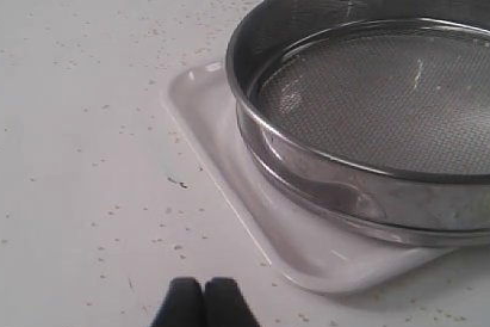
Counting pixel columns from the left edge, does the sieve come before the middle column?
No.
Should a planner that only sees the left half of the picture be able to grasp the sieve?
No.
